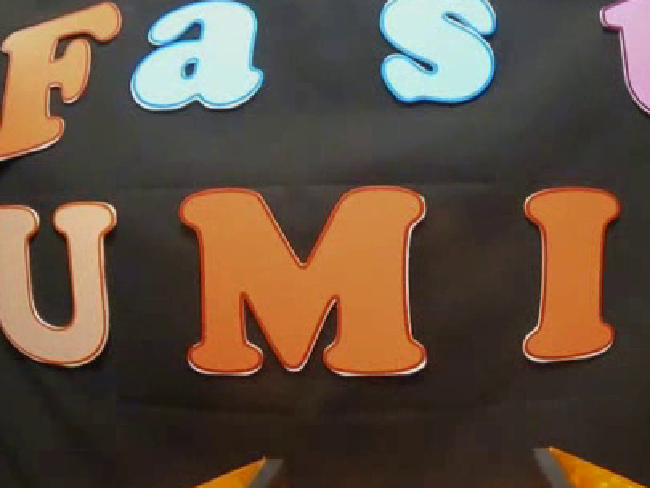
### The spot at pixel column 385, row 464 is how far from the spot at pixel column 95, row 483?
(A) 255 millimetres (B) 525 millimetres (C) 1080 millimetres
(B) 525 millimetres

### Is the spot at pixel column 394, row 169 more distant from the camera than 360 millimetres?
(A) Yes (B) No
(A) Yes

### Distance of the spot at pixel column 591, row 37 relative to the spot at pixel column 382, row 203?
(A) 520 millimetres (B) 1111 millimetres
(A) 520 millimetres

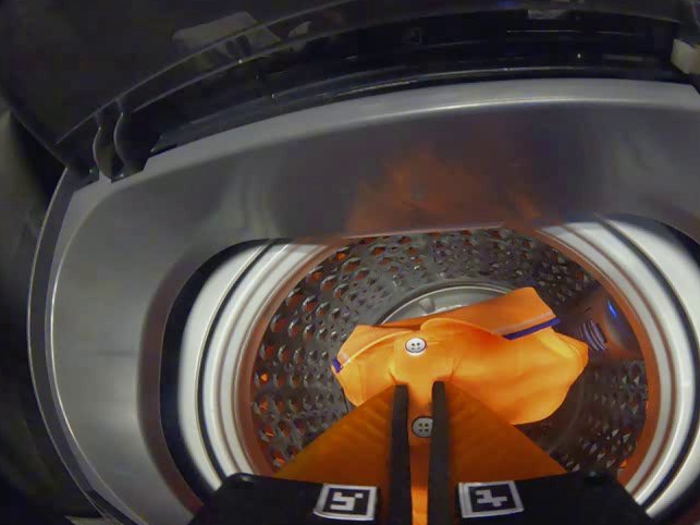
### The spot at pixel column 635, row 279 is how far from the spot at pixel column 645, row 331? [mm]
29 millimetres

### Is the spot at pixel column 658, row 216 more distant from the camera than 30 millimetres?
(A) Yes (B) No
(A) Yes

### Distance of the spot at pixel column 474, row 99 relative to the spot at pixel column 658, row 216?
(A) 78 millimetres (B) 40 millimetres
(A) 78 millimetres

